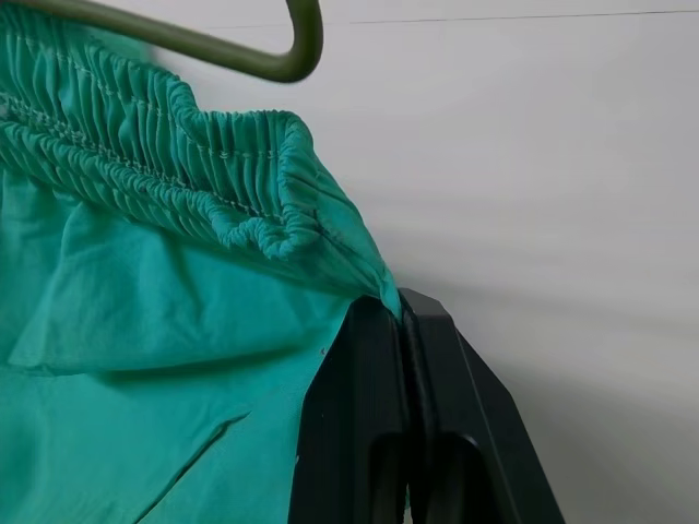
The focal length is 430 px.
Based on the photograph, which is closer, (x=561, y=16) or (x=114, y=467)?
(x=114, y=467)

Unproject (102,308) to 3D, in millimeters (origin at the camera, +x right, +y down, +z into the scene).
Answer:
(-71, 14, 125)

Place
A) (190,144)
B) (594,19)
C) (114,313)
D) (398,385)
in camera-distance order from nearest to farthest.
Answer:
(398,385) < (190,144) < (114,313) < (594,19)

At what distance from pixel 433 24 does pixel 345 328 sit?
24.9cm

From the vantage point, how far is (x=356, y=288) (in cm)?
8.8

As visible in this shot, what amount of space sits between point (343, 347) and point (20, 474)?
0.412 feet

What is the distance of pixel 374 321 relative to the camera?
0.246 feet

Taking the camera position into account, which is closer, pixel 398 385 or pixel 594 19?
pixel 398 385

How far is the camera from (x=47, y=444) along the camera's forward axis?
0.130 metres

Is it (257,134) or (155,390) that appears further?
(155,390)

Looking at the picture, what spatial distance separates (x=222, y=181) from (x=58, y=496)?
0.352ft

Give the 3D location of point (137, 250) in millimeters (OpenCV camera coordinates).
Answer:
(-60, -3, 123)

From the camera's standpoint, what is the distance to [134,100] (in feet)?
0.315

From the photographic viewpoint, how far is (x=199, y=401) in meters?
0.115

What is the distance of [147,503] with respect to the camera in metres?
0.111

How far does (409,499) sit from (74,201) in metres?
0.127

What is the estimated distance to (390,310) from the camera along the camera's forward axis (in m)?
0.079

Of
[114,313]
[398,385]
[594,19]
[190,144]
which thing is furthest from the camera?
[594,19]

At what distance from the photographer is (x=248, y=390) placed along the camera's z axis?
4.37 inches

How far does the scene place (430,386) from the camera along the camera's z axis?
0.207 feet

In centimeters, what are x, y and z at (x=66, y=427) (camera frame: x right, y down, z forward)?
(-8.5, 5.1, 13.0)

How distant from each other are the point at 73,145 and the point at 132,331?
0.053 m
